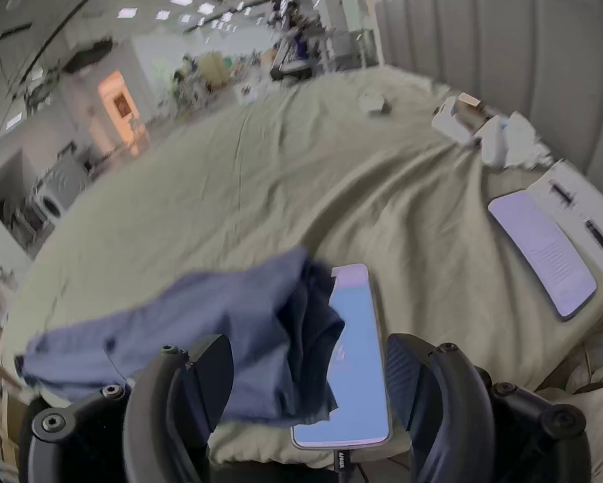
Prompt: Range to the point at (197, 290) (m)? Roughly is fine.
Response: Somewhere near 0.25 m.

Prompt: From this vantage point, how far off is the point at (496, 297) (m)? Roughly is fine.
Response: 0.16 m from the camera.

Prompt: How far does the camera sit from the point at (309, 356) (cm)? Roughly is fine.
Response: Looks like 17 cm.

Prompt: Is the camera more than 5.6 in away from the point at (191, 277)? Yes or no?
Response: Yes.

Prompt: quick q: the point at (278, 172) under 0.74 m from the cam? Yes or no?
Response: Yes.

